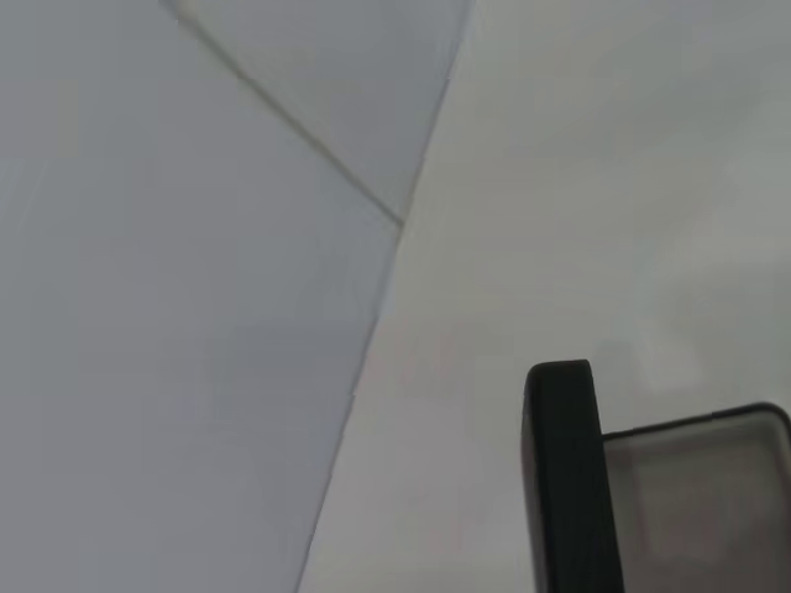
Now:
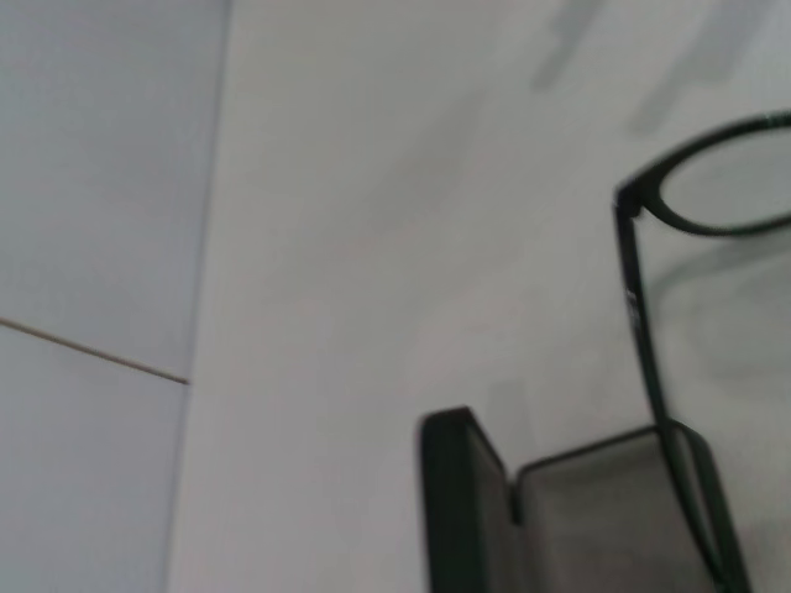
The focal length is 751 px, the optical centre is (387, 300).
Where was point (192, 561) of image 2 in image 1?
[396, 375]
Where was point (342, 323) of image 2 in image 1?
[594, 208]
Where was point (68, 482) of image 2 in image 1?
[318, 278]
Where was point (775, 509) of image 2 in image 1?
out of view
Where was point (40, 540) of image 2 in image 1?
[293, 318]
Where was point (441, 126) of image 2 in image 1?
[741, 55]
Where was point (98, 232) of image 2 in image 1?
[369, 70]
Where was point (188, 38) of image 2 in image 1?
out of view
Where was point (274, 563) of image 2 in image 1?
[489, 393]
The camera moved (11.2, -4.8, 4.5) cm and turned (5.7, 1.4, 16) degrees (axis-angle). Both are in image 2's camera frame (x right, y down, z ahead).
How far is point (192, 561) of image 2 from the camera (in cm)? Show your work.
Match in image 1: (396, 375)
Lens distortion: small
With the camera's turn undone = (396, 375) rotated by (-5.7, -1.4, -16) degrees = (409, 448)
Shift in x = 409 − 192 = 217 px
Pixels from centre = 409 − 387 = 22 px
Depth = (focal length × move right − pixels from centre × move ahead) ÷ shift = (751 × 11.2 − 22 × 4.5) ÷ 217 = (8411.2 − 99) ÷ 217 = 8312.2 ÷ 217 = 38.3 cm
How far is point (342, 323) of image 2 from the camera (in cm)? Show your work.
Match in image 1: (594, 208)
Lens distortion: small
With the camera's turn undone = (594, 208) rotated by (-5.7, -1.4, -16) degrees = (550, 233)
Shift in x = 550 − 342 = 208 px
Pixels from centre = 550 − 387 = 163 px
Depth = (focal length × move right − pixels from centre × move ahead) ÷ shift = (751 × 11.2 − 163 × 4.5) ÷ 208 = (8411.2 − 733.5) ÷ 208 = 7677.7 ÷ 208 = 36.9 cm
